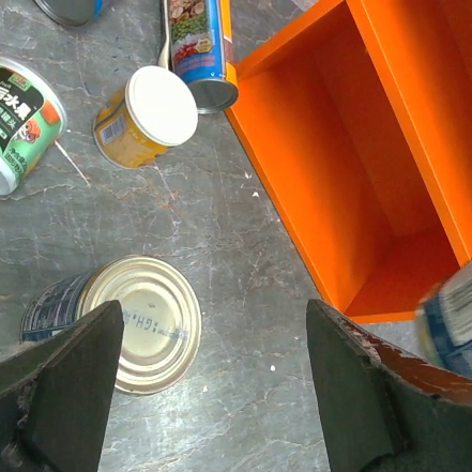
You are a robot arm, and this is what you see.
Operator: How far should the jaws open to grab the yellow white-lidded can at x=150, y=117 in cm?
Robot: 6.0 cm
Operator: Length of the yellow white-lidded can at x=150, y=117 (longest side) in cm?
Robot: 9.4 cm
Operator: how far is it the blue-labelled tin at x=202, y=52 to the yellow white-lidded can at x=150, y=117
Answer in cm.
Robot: 12.2 cm
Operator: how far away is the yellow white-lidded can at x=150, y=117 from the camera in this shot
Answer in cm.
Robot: 33.2 cm
